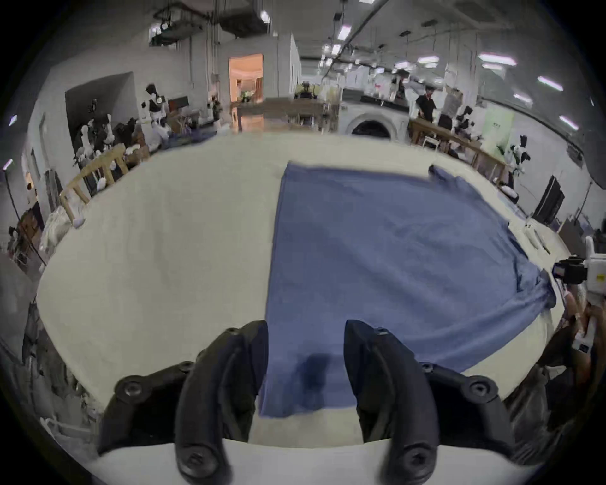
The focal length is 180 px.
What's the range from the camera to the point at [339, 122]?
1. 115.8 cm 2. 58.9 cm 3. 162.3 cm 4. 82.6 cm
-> 1
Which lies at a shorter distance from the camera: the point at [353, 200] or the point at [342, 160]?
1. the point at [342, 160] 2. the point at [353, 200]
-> 2
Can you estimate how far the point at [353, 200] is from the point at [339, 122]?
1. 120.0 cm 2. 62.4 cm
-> 1
